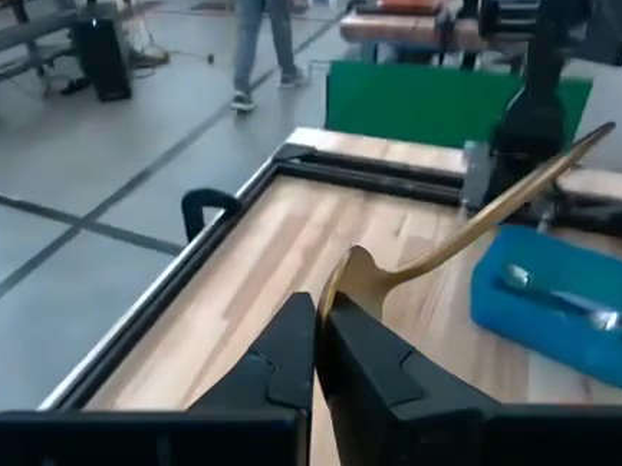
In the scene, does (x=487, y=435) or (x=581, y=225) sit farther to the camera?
(x=581, y=225)

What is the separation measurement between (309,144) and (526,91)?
0.393 meters

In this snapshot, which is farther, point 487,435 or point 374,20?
point 374,20

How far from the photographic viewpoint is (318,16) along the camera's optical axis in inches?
199.62

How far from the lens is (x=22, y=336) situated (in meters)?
1.648

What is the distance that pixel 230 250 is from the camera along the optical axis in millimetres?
662

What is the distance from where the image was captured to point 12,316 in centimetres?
172.6

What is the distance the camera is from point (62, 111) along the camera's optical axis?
10.872 ft

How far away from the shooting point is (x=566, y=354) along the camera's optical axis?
0.493m

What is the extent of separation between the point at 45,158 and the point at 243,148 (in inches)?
48.48

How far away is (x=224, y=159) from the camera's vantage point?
2674 mm

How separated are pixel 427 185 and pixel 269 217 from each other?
0.259 meters

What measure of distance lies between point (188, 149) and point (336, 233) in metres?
2.290

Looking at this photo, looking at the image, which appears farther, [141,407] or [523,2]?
[141,407]

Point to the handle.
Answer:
(530, 181)

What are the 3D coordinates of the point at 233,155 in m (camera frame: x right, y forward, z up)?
(-0.461, 2.718, 0.457)

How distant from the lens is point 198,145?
2830 mm

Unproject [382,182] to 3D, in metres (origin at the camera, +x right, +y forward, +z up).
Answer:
(0.116, 0.774, 0.082)
